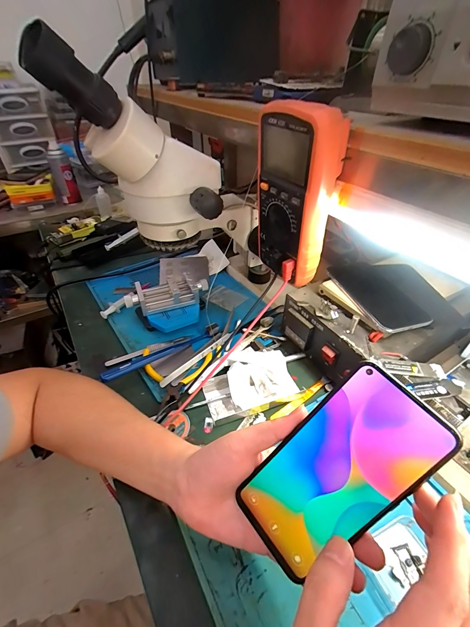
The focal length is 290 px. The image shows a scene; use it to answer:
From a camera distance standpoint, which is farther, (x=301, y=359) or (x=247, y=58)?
(x=247, y=58)

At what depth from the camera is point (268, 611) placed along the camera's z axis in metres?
0.237

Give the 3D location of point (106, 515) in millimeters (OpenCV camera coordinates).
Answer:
(-412, 648, 934)

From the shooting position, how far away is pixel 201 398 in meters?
0.387

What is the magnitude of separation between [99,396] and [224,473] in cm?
17.6

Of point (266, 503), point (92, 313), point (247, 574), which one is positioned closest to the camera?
point (266, 503)

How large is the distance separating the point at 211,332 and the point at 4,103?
37.87 inches

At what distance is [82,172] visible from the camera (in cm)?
92.9

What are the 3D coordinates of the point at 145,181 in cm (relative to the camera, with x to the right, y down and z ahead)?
(-10.3, -15.2, 33.5)

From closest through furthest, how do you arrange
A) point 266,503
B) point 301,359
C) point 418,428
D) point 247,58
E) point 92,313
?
point 418,428
point 266,503
point 301,359
point 92,313
point 247,58

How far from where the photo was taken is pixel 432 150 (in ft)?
0.706

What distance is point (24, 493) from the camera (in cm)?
98.0

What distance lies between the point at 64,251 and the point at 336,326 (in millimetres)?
601

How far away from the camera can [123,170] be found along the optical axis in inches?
12.68

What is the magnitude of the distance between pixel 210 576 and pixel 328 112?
0.404 metres

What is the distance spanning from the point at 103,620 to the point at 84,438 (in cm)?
29.3

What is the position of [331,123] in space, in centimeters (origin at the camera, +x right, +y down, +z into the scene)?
(7.9, -15.5, 23.8)

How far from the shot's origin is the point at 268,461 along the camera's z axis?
9.13 inches

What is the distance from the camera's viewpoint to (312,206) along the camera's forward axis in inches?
11.31

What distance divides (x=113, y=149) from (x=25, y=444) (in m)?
0.323

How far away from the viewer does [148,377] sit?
1.349ft

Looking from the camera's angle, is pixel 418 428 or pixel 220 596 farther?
pixel 220 596
